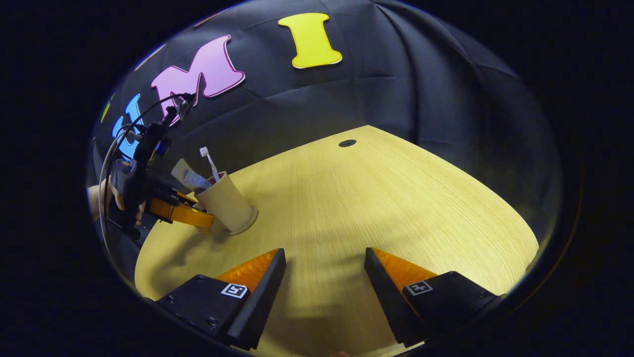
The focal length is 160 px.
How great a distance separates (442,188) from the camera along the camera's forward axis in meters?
0.188

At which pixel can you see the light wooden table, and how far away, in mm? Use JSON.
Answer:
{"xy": [396, 198], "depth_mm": 210}

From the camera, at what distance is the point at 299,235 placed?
0.689 feet

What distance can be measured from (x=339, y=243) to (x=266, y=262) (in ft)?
0.305

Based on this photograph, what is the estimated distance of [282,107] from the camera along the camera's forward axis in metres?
0.456

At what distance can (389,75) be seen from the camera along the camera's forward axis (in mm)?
397

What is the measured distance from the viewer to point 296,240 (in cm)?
20.2

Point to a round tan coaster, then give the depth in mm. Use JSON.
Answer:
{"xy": [246, 225], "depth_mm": 257}

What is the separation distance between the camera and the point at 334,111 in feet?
1.633

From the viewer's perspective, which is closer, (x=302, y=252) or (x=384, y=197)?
(x=302, y=252)

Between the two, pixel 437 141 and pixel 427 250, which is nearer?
pixel 427 250

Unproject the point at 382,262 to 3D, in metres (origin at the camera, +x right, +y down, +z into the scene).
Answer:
(0.053, 0.074, 0.108)

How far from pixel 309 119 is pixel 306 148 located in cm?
12.0

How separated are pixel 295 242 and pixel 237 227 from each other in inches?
5.09

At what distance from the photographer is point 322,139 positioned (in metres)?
0.559

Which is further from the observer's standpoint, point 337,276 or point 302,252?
point 302,252

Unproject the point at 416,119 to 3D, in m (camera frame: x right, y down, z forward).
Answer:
(0.362, -0.263, 0.458)

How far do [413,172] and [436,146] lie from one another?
34.1 centimetres

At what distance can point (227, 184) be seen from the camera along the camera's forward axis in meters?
0.237
